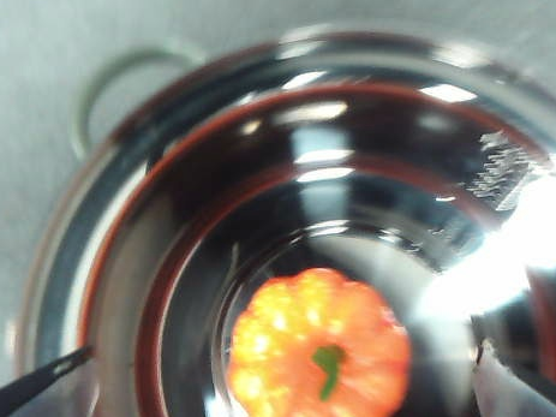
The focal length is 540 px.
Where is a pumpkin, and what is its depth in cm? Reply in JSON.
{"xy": [321, 363], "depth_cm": 20.2}
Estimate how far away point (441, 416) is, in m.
0.265
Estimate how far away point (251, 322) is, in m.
0.215
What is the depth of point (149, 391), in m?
0.225
